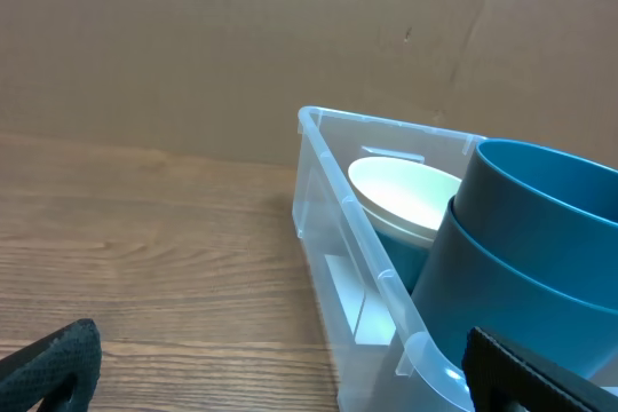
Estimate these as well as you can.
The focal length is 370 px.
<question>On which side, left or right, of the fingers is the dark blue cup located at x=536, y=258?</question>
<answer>right</answer>
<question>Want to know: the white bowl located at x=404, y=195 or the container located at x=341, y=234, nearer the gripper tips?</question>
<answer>container</answer>
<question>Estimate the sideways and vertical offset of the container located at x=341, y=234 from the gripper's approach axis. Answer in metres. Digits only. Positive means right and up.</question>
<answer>(0.044, -0.075)</answer>
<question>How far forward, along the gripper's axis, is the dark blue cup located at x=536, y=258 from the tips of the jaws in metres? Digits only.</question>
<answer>0.048</answer>
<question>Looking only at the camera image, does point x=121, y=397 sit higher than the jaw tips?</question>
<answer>no</answer>
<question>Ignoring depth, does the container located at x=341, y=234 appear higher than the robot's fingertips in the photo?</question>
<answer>yes</answer>
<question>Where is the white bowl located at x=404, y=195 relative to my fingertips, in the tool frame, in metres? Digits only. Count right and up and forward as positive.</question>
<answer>(0.125, -0.089, 0.287)</answer>
